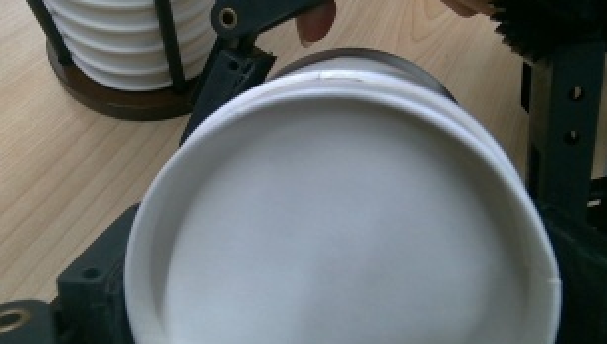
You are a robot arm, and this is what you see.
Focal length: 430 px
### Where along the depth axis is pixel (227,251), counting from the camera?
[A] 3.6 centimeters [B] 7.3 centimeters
B

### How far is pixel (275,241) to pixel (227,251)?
0.9 centimeters

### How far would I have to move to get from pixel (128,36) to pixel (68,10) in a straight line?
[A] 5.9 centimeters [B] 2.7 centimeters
B

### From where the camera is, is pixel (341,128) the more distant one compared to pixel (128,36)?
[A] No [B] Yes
A

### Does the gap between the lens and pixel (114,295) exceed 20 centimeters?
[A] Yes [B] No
B

